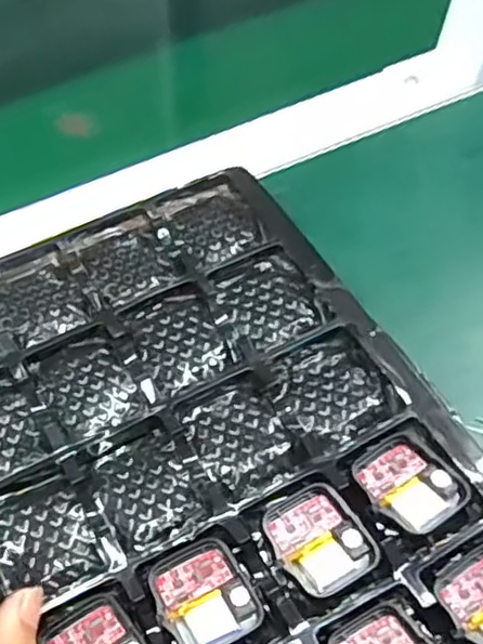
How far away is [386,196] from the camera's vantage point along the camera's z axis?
45.9 cm

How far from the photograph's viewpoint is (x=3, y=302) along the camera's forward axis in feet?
1.144

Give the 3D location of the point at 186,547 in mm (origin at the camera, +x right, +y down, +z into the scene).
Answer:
(-22, 93, 281)

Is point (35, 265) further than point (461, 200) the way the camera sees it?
No

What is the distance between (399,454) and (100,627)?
0.147m

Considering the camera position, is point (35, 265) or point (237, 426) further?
point (35, 265)

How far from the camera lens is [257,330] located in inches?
13.64

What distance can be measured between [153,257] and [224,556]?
162 mm

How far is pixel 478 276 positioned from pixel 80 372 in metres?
0.236

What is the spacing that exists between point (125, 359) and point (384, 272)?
0.176 m

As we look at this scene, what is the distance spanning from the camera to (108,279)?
1.177ft

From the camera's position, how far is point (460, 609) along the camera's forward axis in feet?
0.899

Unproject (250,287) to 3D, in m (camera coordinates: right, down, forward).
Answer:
(0.004, -0.016, 0.361)

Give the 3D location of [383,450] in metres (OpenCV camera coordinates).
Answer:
(0.062, 0.057, 0.313)

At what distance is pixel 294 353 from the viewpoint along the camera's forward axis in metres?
0.343

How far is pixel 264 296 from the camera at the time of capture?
1.176 ft

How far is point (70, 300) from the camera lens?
351mm

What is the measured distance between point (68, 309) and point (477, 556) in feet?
0.712

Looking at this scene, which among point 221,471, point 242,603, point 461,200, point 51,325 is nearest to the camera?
point 242,603

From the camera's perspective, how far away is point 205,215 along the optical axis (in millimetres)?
387

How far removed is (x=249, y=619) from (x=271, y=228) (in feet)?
0.647

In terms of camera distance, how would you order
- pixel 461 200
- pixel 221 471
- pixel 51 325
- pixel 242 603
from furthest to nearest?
pixel 461 200, pixel 51 325, pixel 221 471, pixel 242 603

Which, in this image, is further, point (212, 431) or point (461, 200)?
point (461, 200)
